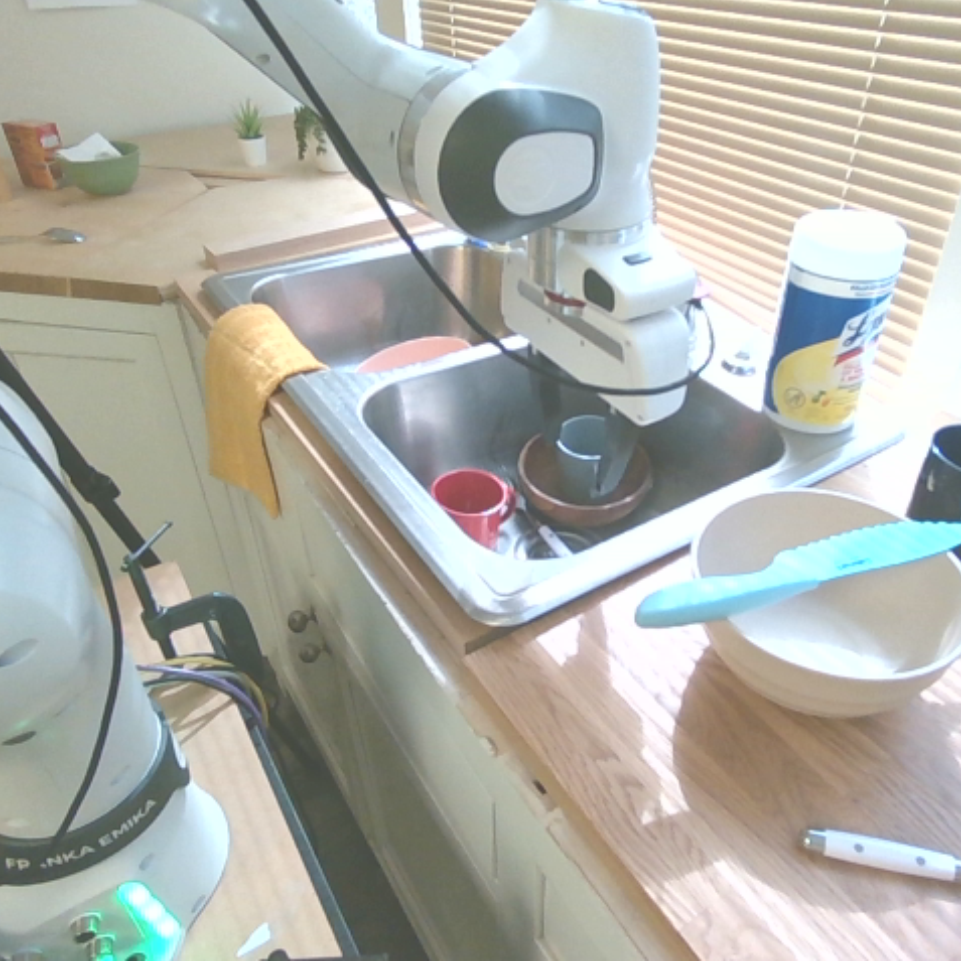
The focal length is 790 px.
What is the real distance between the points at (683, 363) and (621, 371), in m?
0.043
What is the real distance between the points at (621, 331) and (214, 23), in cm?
29.0
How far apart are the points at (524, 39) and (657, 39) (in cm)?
8.5
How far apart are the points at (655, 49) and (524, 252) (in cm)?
18.4
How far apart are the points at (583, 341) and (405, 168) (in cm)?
18.3
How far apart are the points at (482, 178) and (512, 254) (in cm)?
20.0
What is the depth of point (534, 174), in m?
0.447
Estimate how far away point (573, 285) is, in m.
0.537
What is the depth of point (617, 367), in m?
0.557
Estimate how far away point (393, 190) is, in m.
0.502
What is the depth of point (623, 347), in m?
0.547
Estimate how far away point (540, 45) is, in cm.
44.7
